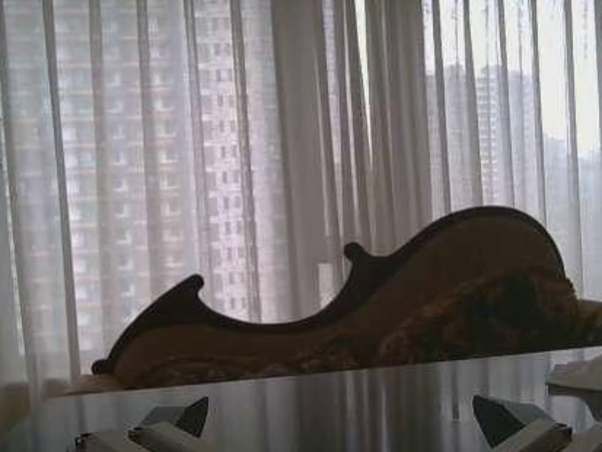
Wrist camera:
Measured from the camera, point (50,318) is 237 cm away.
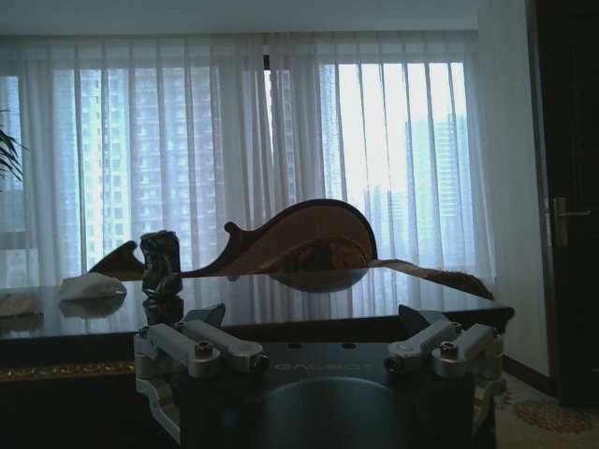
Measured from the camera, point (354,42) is 272 cm away.
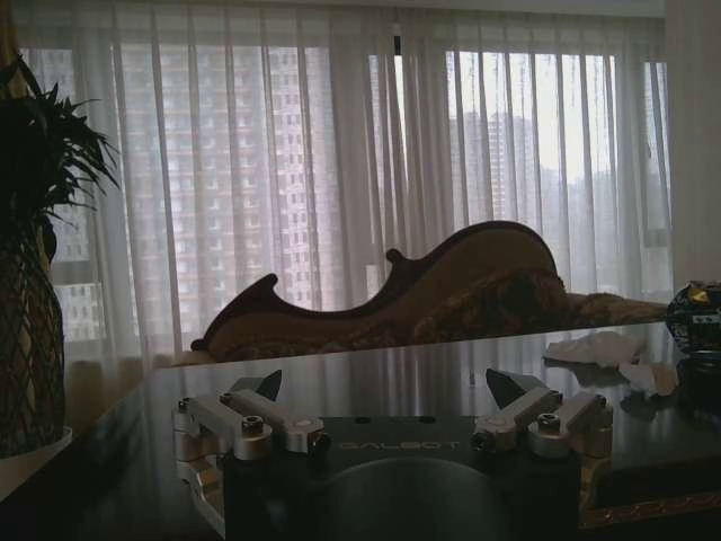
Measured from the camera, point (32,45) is 223 cm away.
